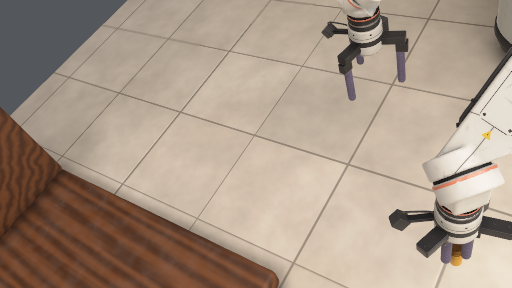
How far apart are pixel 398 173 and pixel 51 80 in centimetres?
140.1

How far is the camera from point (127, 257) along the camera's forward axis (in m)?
1.148

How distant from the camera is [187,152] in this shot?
4.579 feet

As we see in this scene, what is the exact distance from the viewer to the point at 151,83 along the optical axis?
165.4 cm

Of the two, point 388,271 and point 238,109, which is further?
point 238,109

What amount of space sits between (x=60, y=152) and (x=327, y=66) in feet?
3.053

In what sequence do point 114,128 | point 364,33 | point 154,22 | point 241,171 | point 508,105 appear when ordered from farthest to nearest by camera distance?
point 154,22, point 114,128, point 241,171, point 364,33, point 508,105

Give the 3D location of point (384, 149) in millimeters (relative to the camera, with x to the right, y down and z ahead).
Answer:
(335, 14, 1206)

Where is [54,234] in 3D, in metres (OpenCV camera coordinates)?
(-0.549, 0.247, 1.260)

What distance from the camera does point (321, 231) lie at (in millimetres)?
1112

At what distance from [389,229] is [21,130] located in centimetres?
99.6

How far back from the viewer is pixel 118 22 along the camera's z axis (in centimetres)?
198.1

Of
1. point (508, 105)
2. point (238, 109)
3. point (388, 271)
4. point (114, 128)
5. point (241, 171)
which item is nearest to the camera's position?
point (508, 105)

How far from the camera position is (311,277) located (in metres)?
1.048

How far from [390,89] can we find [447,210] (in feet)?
2.349

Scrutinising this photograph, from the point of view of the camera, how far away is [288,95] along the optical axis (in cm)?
142.6

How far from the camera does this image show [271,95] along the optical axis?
4.747ft

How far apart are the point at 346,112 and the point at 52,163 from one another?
2.869ft

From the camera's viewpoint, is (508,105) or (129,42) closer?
(508,105)

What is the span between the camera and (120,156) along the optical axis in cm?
146.6

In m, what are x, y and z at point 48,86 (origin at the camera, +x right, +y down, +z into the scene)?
(-0.819, -0.227, 1.826)

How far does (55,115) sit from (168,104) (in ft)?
1.516

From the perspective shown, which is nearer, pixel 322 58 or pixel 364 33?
pixel 364 33
